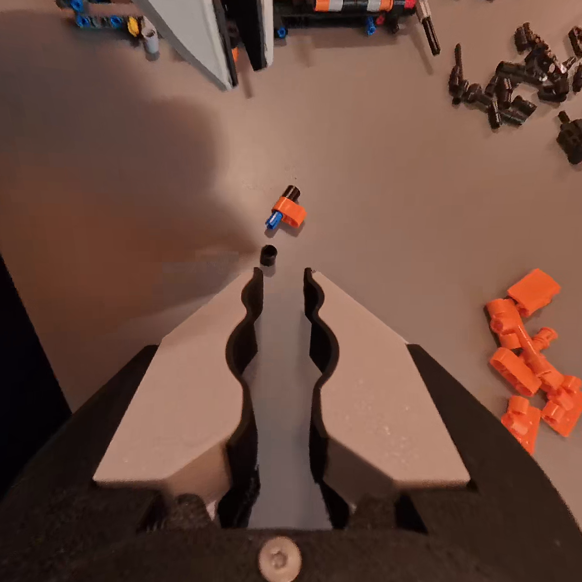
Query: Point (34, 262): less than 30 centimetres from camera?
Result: yep
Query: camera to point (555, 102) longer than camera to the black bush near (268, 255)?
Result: yep
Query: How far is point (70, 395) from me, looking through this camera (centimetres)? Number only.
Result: 13.8
